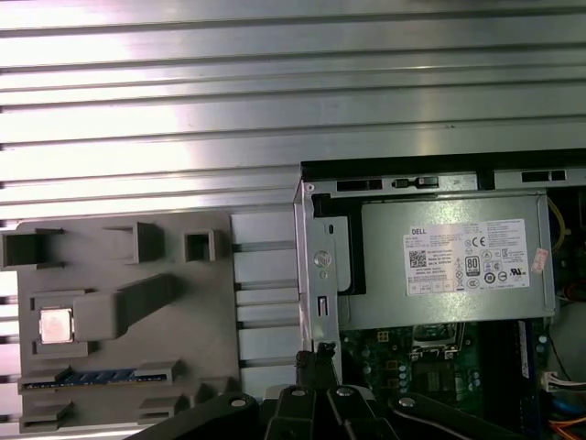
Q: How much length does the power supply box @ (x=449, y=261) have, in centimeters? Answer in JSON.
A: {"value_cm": 11.2}
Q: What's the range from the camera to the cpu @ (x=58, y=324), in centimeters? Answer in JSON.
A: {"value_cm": 35.2}
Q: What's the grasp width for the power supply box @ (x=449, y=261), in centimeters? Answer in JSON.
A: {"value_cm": 7.6}
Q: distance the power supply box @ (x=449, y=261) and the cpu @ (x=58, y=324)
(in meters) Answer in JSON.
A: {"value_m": 0.359}
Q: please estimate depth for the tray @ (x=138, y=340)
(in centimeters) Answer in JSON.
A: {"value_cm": 36.7}
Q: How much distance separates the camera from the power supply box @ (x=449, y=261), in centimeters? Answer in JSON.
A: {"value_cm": 22.2}
